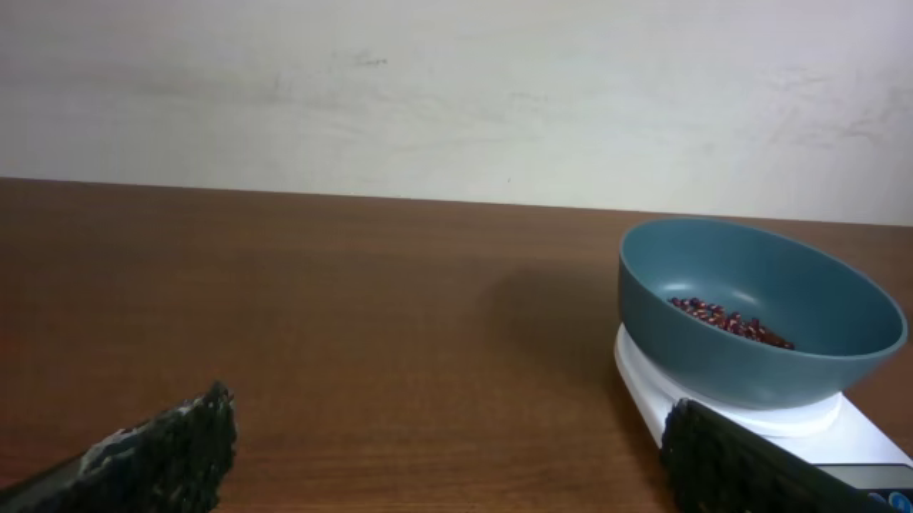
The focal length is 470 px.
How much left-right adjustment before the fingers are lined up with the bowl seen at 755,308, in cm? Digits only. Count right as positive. 24.0
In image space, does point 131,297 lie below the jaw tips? no
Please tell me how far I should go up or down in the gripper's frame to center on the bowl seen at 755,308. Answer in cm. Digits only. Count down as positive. 12.8
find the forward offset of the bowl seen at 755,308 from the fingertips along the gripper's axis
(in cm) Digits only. 24.5
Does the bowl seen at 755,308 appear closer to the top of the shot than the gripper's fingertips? yes
